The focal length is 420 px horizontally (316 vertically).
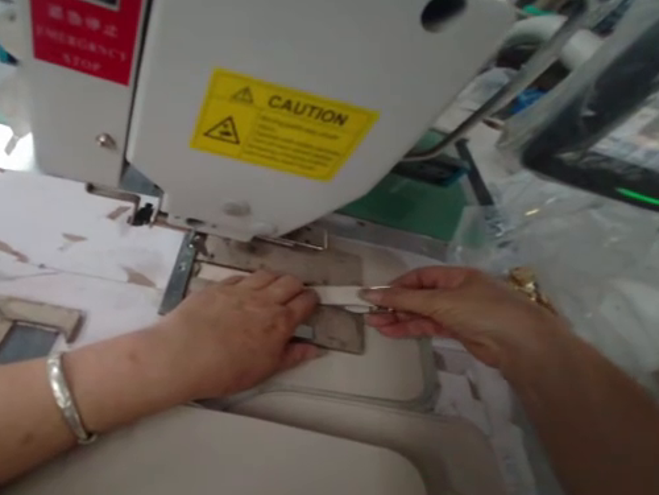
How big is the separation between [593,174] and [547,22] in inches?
13.85

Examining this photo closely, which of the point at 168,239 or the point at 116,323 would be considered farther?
the point at 168,239

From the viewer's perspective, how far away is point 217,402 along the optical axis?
0.818 feet

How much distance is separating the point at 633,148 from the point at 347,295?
22.3 centimetres

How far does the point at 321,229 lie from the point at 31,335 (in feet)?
0.888

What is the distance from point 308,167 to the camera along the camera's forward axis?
0.183m

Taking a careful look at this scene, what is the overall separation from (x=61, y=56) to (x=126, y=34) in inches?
1.13

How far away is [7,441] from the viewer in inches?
5.31

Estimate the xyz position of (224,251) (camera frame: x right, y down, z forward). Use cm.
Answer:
(-8.7, 0.4, 33.9)

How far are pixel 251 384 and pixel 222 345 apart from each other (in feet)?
0.134

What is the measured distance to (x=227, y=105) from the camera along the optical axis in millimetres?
156

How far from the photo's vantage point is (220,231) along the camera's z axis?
0.243 meters

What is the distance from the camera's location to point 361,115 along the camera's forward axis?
0.545 ft

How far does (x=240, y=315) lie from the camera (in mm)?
244

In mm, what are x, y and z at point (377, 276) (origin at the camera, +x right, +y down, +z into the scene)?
(40, 37, 411)

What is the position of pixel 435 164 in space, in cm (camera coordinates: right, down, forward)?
(11.6, -12.7, 55.5)

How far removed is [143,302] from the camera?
27.3 cm

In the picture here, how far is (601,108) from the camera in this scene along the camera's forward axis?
30.9cm

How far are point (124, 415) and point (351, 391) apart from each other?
176 millimetres
